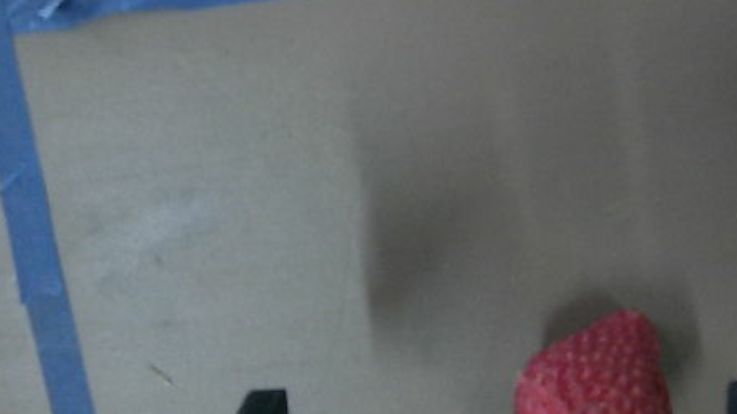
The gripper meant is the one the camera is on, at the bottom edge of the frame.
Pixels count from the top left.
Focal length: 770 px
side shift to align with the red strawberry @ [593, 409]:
1.7 centimeters to the right.
